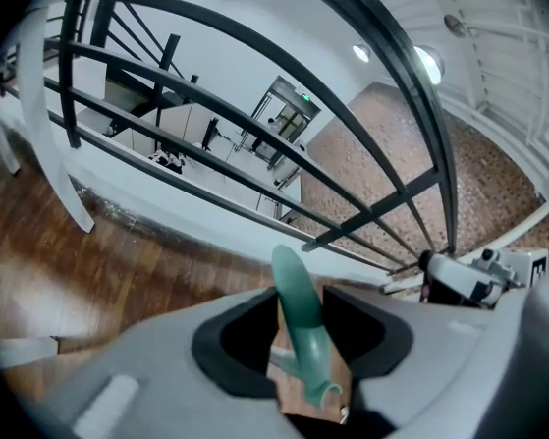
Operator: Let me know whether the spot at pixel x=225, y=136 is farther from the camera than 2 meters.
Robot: yes
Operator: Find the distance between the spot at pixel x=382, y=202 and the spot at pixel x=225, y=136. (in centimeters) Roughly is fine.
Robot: 521 centimeters
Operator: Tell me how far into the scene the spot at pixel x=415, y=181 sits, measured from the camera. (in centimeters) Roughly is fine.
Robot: 41 centimeters
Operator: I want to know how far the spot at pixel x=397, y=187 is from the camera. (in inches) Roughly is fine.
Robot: 17 inches
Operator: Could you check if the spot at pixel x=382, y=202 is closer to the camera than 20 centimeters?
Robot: no
